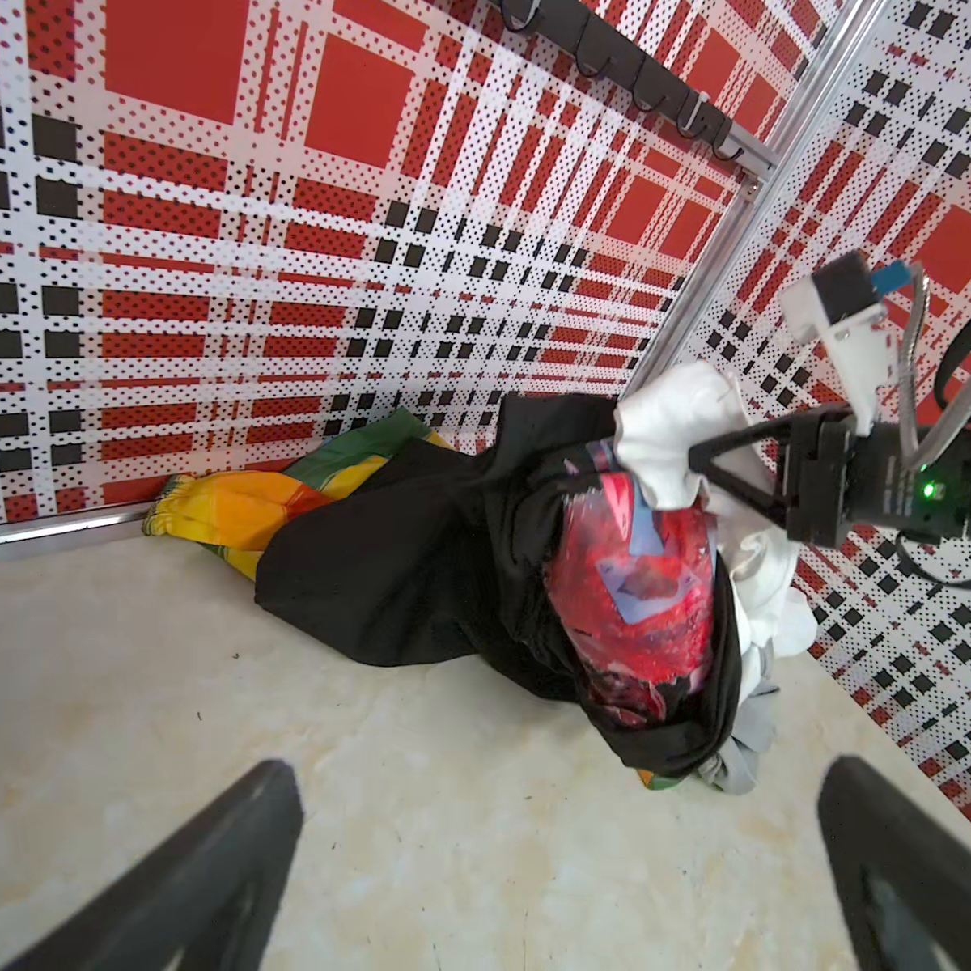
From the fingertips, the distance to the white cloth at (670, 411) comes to 31 cm.
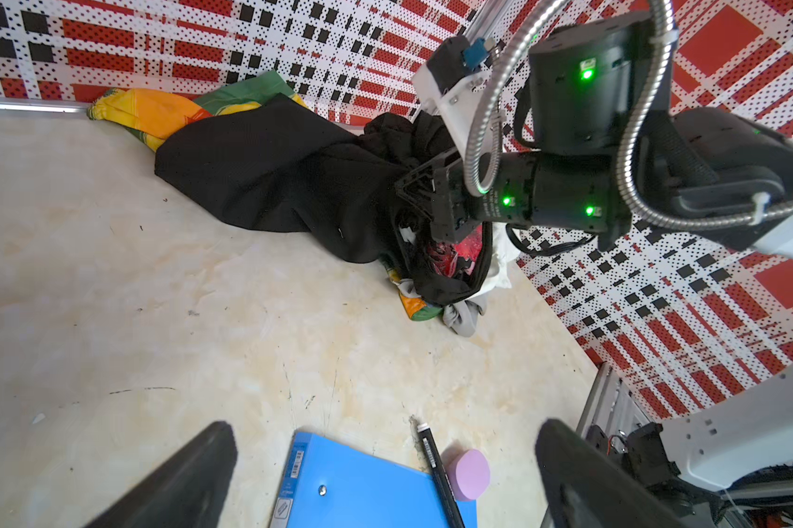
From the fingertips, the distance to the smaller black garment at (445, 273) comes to 35 cm.
